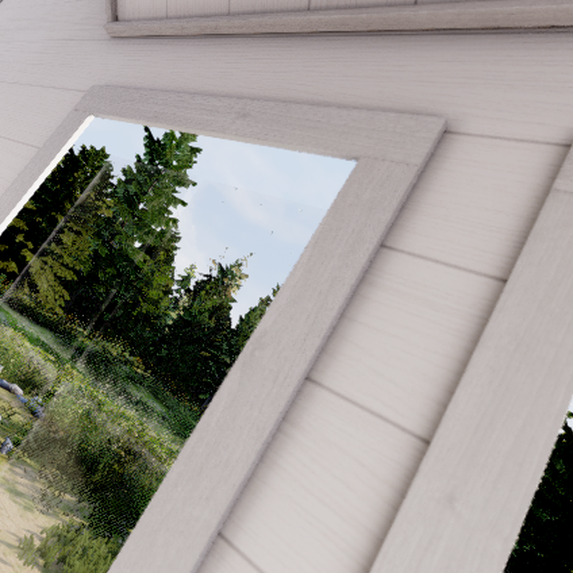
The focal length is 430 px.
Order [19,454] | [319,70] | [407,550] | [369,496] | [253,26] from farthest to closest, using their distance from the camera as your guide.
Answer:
[19,454], [253,26], [319,70], [369,496], [407,550]

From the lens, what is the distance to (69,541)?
588 cm

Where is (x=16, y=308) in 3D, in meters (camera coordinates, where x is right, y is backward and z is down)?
(-17.82, -26.65, 1.46)

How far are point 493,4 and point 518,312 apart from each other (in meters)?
0.54

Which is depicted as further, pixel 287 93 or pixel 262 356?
pixel 287 93

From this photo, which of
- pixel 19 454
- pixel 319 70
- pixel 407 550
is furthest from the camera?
pixel 19 454

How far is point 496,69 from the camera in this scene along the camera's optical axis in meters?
0.73

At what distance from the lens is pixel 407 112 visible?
2.46 feet

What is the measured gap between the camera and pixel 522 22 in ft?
2.43

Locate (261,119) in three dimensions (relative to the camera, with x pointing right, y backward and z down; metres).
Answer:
(-0.05, -0.84, -0.33)

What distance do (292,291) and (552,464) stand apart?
4469 centimetres

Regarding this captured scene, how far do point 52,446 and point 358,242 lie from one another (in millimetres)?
10218

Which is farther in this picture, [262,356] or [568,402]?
[262,356]

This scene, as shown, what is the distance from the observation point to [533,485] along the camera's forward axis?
45 centimetres

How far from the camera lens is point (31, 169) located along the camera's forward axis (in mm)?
1069

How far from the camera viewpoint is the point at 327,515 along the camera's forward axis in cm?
50

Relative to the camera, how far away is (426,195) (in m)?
0.66

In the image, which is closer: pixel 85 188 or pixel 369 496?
pixel 369 496

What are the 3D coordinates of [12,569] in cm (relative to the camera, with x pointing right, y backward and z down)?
(-326, -480, 336)

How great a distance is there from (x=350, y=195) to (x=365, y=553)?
473 millimetres

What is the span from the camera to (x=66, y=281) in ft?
152

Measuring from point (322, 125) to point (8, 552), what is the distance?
21.6ft

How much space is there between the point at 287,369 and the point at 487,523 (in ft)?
0.86
